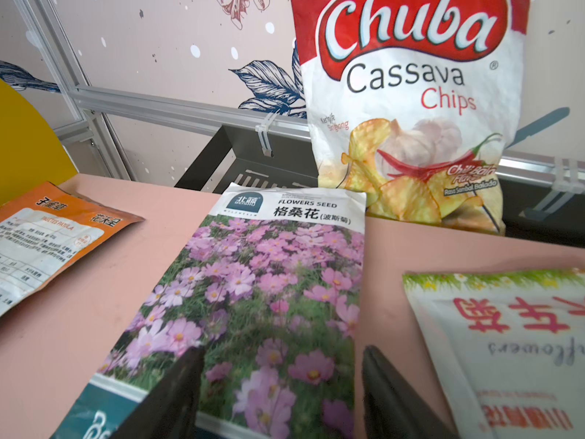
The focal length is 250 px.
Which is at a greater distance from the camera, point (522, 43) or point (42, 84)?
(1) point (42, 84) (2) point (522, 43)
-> (1)
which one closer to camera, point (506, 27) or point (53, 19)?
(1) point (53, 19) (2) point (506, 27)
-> (2)
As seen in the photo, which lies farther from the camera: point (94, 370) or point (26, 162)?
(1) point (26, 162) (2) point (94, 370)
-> (1)
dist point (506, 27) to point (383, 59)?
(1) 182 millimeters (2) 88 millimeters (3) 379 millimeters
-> (2)
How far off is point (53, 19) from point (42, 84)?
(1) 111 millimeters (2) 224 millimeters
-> (1)
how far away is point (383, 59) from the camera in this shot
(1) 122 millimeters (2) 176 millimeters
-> (2)
